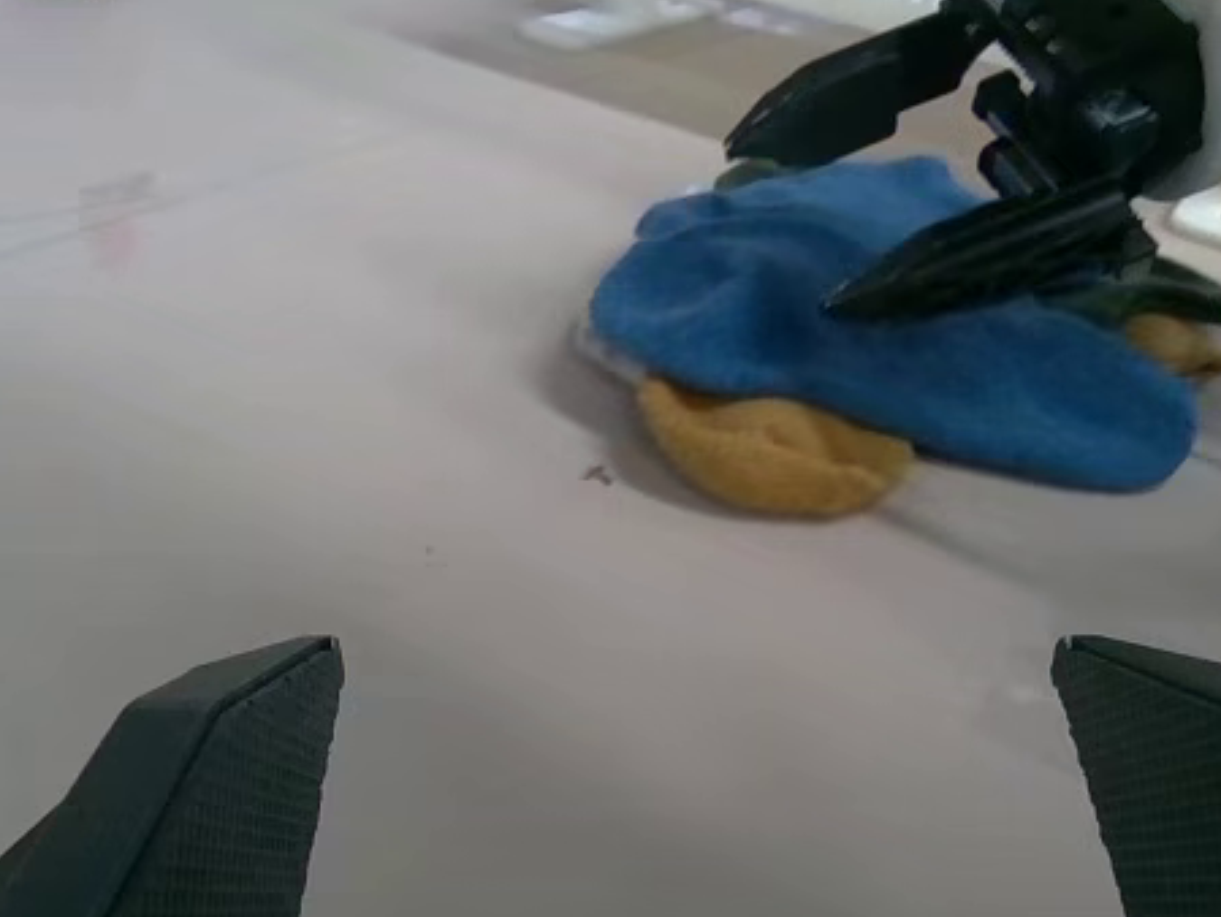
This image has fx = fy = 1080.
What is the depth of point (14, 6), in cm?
50.6
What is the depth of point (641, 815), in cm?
17.6
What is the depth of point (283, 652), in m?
0.094
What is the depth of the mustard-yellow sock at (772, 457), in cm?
26.8
